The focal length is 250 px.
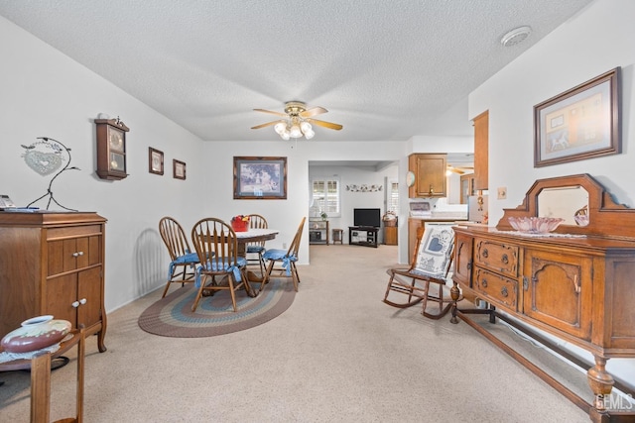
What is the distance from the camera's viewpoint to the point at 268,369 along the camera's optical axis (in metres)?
1.71

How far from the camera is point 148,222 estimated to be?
10.7 ft

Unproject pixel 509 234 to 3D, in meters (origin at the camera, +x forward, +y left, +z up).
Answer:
(1.68, -1.28, -0.15)

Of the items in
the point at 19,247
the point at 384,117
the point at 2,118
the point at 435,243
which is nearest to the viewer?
the point at 19,247

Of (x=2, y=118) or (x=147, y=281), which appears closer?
(x=2, y=118)

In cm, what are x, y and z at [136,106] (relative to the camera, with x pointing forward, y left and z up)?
(303, 219, 127)

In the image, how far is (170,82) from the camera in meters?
2.59

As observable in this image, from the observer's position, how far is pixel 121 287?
9.12 feet

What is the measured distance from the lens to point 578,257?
121cm

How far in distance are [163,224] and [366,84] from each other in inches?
122

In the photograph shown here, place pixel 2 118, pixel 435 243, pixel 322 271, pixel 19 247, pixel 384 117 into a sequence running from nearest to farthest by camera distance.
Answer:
pixel 19 247 < pixel 2 118 < pixel 435 243 < pixel 384 117 < pixel 322 271

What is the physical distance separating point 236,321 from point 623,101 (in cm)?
318

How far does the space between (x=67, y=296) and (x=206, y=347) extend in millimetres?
969

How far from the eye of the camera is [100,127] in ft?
8.07

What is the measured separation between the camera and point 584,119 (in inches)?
63.6

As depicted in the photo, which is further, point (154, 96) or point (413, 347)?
point (154, 96)

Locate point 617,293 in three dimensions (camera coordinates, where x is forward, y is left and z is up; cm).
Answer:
(111, -133, -37)

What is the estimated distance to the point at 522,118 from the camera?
2137 mm

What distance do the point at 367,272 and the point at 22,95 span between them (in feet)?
14.1

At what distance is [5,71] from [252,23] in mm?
1752

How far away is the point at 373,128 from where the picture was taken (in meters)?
4.19

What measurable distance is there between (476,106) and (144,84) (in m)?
3.59

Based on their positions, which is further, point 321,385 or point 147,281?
point 147,281
